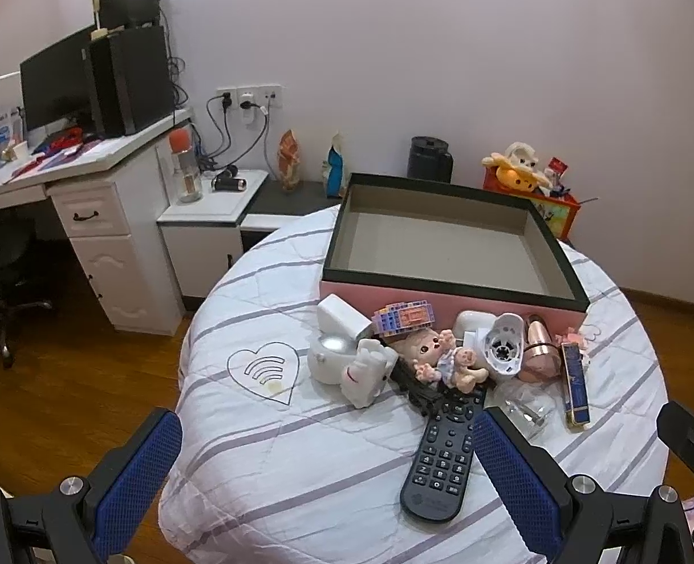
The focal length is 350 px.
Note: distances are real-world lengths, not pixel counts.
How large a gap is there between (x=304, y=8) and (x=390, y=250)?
103.5cm

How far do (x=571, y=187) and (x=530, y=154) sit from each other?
432 millimetres

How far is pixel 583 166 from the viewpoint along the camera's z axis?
115.8cm

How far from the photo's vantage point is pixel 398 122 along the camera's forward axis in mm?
1179

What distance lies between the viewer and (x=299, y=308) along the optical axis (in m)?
0.359

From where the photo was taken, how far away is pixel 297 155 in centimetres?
121.9

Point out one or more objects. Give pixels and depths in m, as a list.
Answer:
- black remote [443, 458]: 0.230 m
- doll [438, 359]: 0.285 m

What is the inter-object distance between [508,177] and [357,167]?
56.8 cm

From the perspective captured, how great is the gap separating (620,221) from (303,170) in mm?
1461

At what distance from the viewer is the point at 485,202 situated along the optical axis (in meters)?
0.494

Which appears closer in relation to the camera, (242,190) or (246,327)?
(246,327)

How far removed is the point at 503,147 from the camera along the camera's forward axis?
46.61 inches

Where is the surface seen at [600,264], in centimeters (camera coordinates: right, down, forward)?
(127.9, -11.2, 143.8)

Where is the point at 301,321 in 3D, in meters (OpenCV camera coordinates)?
(-0.045, 0.039, 0.345)

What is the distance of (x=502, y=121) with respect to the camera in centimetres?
111.8

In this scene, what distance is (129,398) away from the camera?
1009 mm

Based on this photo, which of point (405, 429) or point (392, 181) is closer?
point (405, 429)

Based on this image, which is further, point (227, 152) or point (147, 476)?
point (227, 152)
